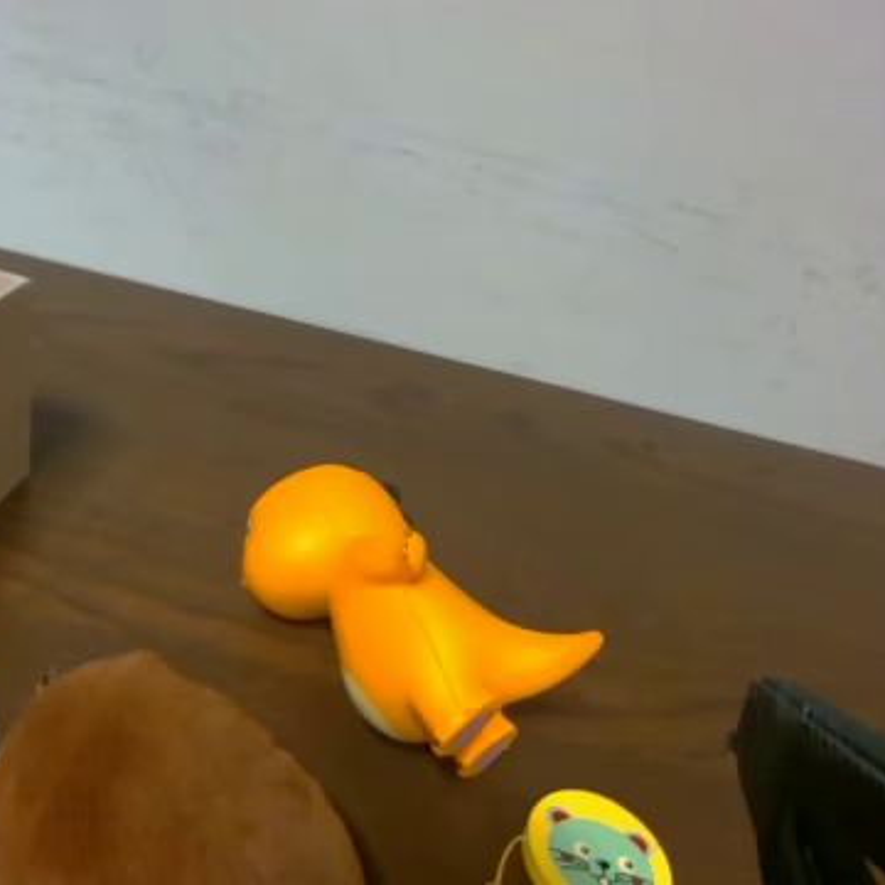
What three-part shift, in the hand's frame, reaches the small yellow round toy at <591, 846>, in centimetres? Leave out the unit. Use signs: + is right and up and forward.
7.9, -16.6, 11.6

